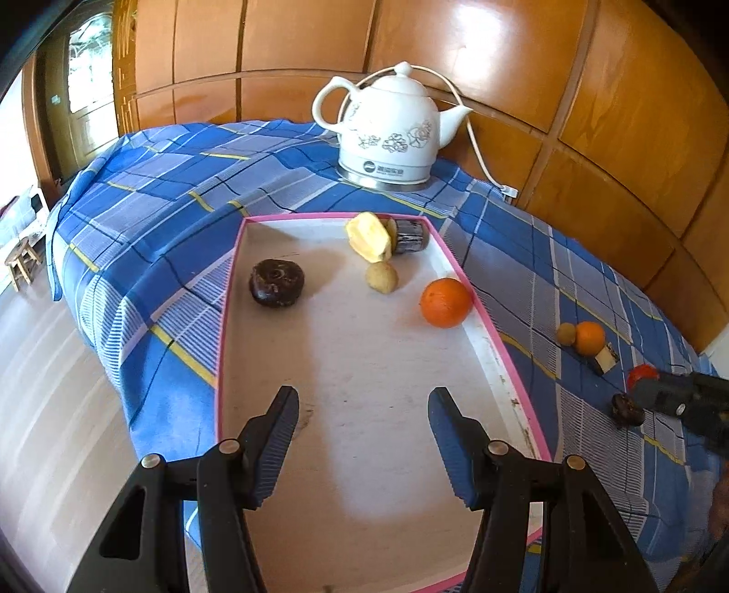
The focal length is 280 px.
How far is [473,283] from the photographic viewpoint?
0.263 metres

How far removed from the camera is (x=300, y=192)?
0.341 m

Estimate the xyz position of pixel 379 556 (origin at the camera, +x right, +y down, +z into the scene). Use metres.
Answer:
(0.010, 0.134, 0.115)

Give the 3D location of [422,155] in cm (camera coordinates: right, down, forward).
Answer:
(8.6, -23.0, 34.2)

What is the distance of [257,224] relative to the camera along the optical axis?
24.7 centimetres

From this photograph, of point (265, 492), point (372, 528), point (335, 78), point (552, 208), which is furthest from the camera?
point (552, 208)

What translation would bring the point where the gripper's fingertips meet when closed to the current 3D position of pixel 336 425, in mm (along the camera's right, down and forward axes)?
(-16, 32, 33)

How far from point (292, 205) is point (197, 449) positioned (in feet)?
0.935

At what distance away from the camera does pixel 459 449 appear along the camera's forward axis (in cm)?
7.6

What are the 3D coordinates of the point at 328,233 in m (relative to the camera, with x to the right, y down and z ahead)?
(-0.033, -0.084, 0.272)

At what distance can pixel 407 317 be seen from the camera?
22.6 cm

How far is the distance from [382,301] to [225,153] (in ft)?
1.518

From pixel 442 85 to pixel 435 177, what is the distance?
19.7 centimetres

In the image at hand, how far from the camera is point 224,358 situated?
6.18 inches

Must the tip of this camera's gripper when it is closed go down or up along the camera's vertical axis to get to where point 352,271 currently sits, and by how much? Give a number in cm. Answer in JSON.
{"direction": "up", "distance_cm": 7.7}

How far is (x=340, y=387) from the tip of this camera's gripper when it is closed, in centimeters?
5.3

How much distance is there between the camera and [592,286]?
13.28 inches

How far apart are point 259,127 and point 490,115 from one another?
53.3 cm

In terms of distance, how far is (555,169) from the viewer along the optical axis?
0.382m

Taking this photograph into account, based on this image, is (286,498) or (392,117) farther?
(392,117)

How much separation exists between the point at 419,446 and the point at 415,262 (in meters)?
0.176

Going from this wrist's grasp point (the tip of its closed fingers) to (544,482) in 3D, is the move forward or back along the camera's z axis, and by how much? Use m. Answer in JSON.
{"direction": "back", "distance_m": 0.072}

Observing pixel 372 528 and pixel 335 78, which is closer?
pixel 372 528

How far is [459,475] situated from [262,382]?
0.140 meters

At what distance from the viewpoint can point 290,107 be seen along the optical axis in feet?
1.754

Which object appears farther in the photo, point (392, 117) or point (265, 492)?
point (392, 117)

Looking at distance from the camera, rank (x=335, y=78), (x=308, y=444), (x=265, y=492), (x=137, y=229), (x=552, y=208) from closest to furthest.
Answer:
(x=265, y=492)
(x=308, y=444)
(x=137, y=229)
(x=335, y=78)
(x=552, y=208)
